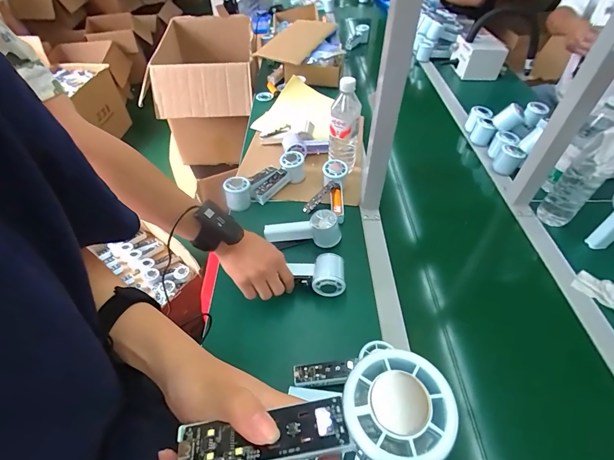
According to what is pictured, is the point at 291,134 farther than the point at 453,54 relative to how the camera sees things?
No

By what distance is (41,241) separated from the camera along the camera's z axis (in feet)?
0.692

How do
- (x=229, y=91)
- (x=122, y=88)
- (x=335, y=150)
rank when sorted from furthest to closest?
(x=122, y=88), (x=229, y=91), (x=335, y=150)

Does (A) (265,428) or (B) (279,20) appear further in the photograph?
(B) (279,20)

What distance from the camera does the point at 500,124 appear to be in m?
0.895

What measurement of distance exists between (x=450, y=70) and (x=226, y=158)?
37.03 inches

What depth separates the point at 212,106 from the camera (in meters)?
1.094

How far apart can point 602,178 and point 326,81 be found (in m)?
0.766

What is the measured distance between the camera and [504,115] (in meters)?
0.870

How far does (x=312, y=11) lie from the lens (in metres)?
1.329

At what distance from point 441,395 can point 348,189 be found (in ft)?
2.183

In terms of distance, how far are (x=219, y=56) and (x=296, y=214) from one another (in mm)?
935

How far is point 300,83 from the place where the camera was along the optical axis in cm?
106.6

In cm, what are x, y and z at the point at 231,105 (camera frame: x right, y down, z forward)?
(-25.4, -41.8, 109.9)

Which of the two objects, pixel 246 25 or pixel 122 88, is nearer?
pixel 246 25

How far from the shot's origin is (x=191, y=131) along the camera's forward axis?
1382 mm

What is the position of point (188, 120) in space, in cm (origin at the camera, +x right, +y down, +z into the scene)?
(-49.8, -46.0, 137.5)

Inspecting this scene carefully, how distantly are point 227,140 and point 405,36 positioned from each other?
31.64 inches

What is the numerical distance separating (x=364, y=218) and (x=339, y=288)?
0.673 feet

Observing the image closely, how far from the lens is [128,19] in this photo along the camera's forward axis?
89.48 inches

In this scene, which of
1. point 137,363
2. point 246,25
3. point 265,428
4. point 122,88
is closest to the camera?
point 265,428

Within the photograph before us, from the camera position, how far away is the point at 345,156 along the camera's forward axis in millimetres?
762

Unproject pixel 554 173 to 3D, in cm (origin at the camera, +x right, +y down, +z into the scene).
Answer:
(56.1, -12.8, 74.0)
